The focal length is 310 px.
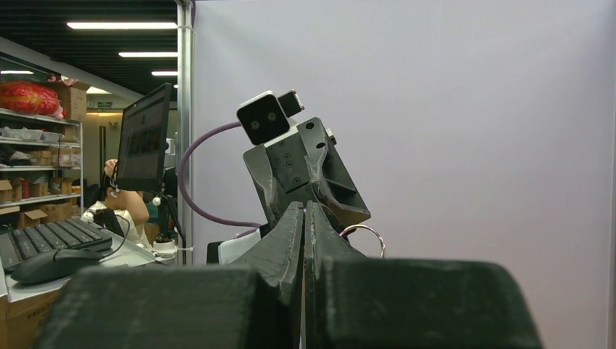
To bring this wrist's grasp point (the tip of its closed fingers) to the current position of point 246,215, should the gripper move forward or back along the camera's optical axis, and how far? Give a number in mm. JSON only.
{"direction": "forward", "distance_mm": 605}

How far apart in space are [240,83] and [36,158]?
491.3cm

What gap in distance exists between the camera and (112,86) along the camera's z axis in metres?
4.981

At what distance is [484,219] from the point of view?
74.5cm

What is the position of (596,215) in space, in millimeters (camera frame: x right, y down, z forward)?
(693, 102, 733)

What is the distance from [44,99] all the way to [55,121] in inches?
13.59

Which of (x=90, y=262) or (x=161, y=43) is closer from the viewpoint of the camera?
(x=90, y=262)

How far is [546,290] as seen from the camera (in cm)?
74.2

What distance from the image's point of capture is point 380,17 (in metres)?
0.736

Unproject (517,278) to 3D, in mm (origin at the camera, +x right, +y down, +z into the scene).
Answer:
(513, 254, 745)

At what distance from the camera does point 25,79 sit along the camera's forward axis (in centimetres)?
415.5

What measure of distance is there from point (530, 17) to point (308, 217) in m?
0.884

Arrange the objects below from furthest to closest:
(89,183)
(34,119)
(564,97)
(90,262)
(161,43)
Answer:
(89,183)
(34,119)
(161,43)
(564,97)
(90,262)

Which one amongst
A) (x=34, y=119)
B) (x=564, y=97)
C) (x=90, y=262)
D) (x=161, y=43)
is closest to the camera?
(x=90, y=262)

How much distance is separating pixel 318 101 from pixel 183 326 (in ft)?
2.446

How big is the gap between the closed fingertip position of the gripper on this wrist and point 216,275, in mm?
116

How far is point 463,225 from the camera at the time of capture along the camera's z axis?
2.454 feet

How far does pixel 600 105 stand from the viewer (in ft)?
2.374

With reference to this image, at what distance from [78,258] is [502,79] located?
917 millimetres

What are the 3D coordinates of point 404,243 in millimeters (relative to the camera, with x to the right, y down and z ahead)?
(243, 173, 755)

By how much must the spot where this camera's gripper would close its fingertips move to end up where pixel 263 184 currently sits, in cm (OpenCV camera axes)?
(-2.6, -0.9, 8.7)

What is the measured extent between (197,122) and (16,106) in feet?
15.332

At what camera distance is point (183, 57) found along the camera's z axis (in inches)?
29.06

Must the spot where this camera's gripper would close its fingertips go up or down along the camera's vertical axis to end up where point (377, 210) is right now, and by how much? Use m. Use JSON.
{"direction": "down", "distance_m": 0.073}

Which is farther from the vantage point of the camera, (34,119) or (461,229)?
(34,119)

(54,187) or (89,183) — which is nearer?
(54,187)

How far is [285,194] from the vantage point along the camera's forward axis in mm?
260
